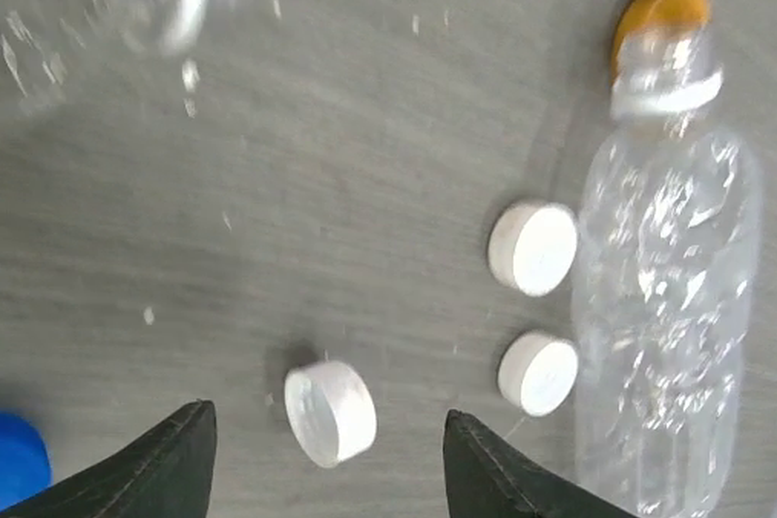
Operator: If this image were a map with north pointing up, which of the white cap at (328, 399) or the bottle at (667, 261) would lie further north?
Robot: The bottle
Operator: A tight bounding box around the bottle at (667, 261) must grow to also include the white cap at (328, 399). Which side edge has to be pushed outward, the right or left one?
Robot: Left
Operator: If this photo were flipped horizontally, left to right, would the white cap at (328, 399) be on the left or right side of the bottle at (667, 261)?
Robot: Right
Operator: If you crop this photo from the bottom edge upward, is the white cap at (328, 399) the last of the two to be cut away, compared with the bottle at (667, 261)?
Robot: No
